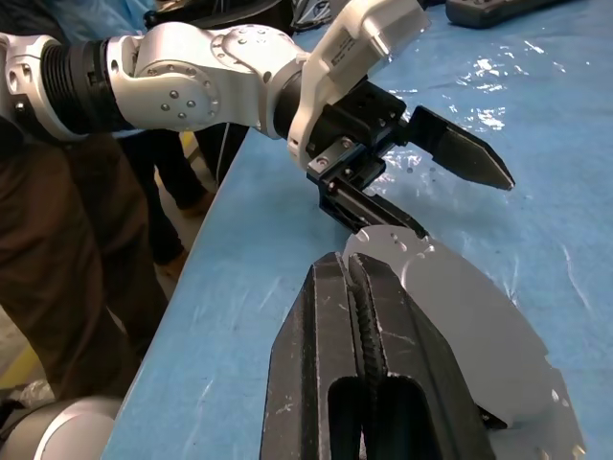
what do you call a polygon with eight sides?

an octagon

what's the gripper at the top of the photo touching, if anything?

a flat grey plate

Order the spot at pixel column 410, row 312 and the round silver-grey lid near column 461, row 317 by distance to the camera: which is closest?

The spot at pixel column 410, row 312 is closer.

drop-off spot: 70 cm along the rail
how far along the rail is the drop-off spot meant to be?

it's meant to be 70 cm along the rail.

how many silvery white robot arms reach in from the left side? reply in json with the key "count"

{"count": 1}

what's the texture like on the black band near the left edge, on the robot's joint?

it's ribbed, with rings running around it.

